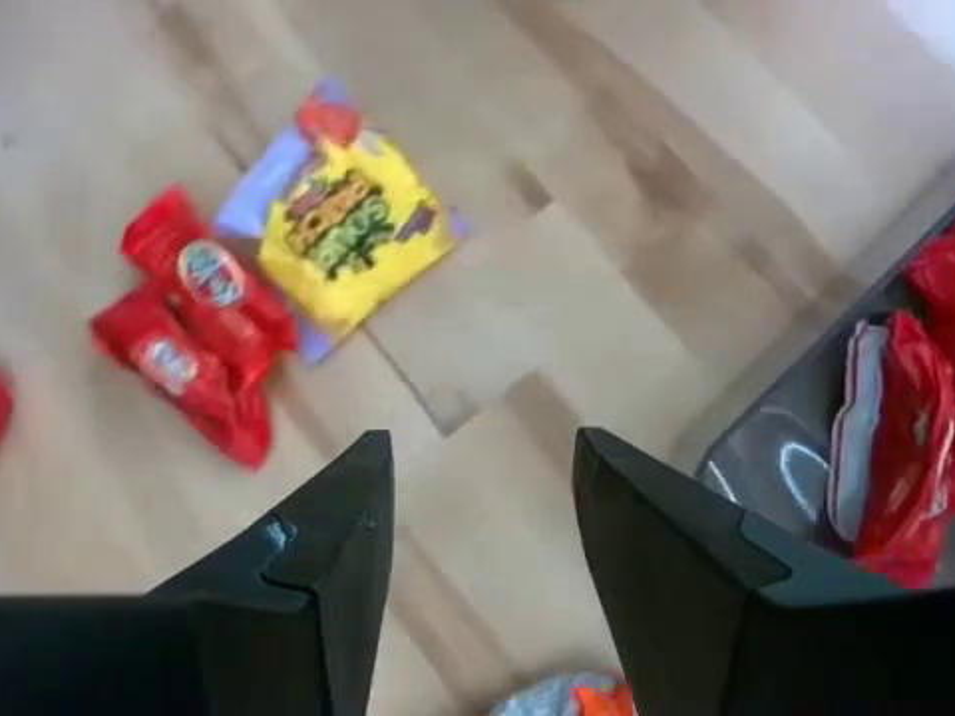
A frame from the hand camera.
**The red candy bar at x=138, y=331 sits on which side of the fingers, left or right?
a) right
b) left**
b) left

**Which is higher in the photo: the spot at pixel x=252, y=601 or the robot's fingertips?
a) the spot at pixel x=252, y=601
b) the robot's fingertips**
b) the robot's fingertips

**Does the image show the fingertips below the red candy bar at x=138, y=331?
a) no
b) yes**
b) yes

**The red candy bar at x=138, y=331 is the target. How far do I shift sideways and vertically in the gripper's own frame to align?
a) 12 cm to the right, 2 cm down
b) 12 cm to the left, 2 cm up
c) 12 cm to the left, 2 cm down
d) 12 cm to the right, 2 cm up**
c) 12 cm to the left, 2 cm down

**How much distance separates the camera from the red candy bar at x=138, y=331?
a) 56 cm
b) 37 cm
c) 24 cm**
c) 24 cm

